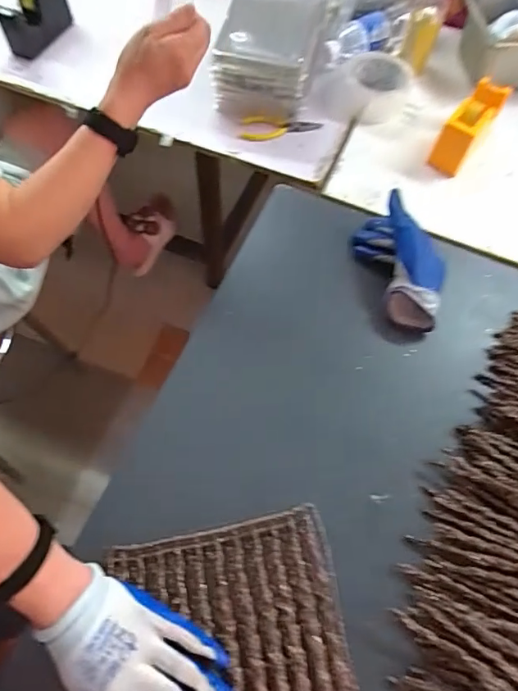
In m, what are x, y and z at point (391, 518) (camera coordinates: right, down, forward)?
(0.147, 0.192, 0.543)

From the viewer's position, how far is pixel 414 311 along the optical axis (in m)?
0.616

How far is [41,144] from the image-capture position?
881 mm

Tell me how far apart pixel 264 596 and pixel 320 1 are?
911 mm

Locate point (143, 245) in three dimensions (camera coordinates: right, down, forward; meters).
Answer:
(-0.319, -0.276, 1.322)

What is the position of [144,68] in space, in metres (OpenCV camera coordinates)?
(-0.128, -0.309, 0.534)

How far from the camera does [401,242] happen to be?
0.624m

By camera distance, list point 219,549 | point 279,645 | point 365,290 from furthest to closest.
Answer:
point 365,290 > point 219,549 > point 279,645

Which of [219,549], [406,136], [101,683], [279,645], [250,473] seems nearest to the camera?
[101,683]

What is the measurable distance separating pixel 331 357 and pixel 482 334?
194 mm

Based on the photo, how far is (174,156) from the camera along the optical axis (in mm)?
1208

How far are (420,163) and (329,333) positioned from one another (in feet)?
1.097

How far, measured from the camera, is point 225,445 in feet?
2.412

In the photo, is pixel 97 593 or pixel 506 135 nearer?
pixel 97 593

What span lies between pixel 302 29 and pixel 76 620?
0.933 meters

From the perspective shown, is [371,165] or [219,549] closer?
[219,549]

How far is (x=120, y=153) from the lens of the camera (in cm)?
61.0

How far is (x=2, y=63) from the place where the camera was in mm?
830

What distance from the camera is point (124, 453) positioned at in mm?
735

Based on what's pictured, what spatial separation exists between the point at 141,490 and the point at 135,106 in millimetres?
533

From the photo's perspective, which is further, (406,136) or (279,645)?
(406,136)

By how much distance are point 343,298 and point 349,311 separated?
1.9 cm

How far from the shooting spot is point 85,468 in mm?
1197
